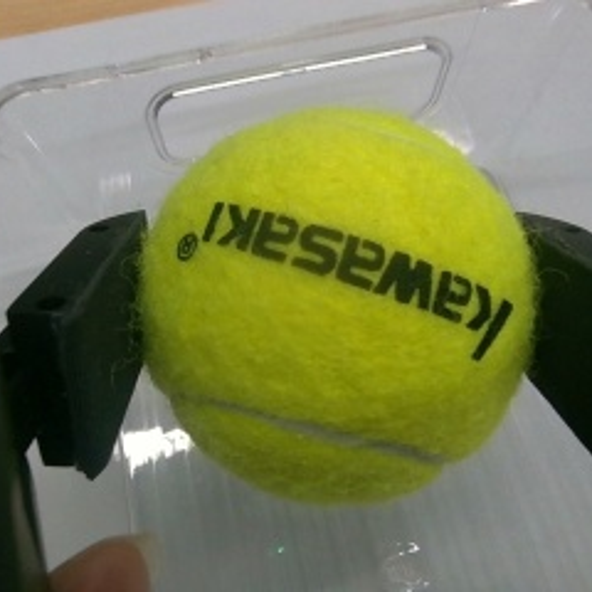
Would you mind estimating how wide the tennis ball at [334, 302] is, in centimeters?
6.7cm

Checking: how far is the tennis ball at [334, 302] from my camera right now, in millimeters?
76mm

